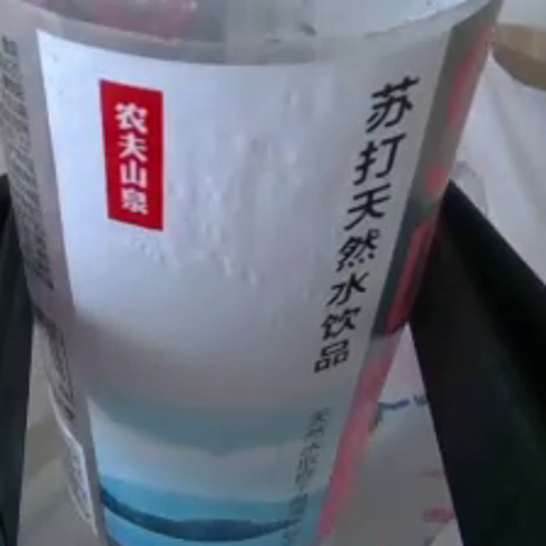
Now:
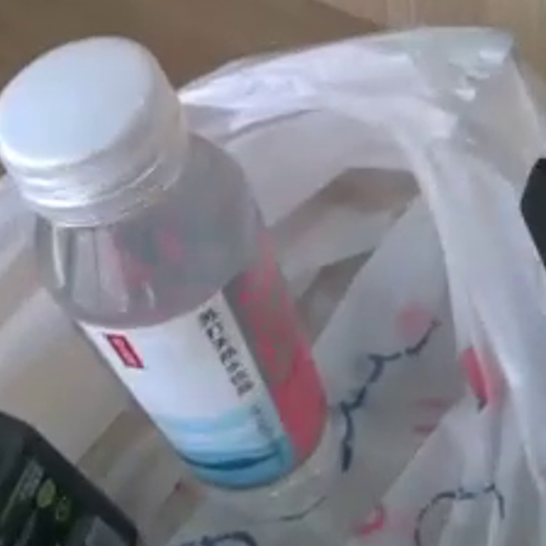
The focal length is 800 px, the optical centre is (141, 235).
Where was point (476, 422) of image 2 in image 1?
hidden
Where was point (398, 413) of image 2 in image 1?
[411, 486]
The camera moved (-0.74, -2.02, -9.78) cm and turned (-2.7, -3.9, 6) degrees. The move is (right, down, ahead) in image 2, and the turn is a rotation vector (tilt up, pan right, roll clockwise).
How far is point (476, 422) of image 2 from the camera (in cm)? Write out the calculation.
Same point in image 1: hidden, so can't triangulate
Estimated depth ≈ 28.2 cm
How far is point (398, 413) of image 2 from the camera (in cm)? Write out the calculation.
Same point in image 1: (411, 486)
Lens distortion: small
With the camera's turn undone = (411, 486) rotated by (2.7, 3.9, -6) degrees = (493, 419)
Shift in x = 493 - 398 = 95 px
Pixels from centre = 493 - 141 = 352 px
Depth = (focal length · move right - pixels from centre · move ahead) / shift = (800 · (-0.74) - 352 · (-9.78)) / 95 = (-592 - (-3442.56)) / 95 = 2850.56 / 95 = 30.0 cm
